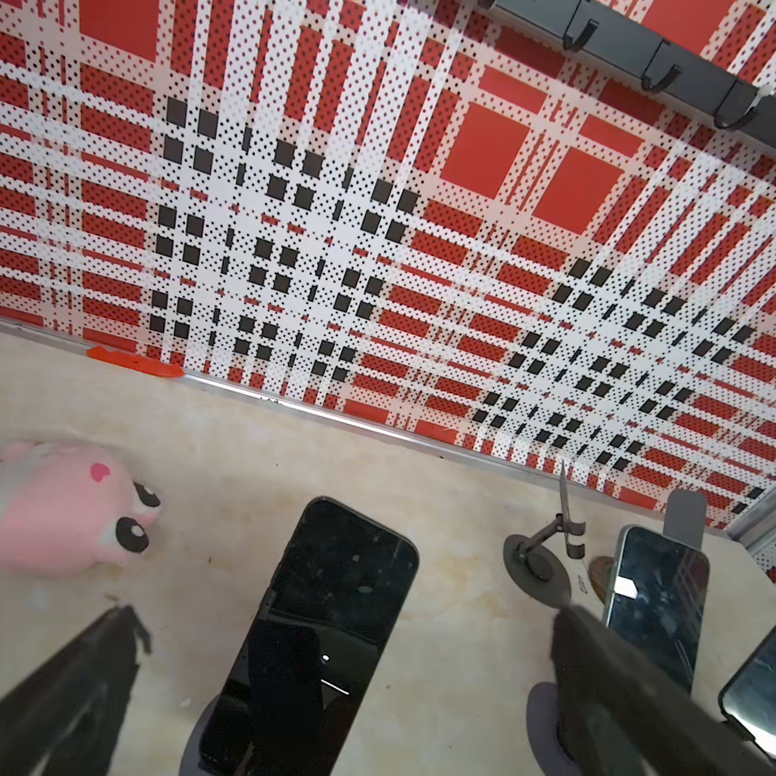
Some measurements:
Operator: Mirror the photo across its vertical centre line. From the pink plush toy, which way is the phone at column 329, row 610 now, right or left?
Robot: left
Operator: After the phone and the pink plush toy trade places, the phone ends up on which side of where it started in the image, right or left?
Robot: left
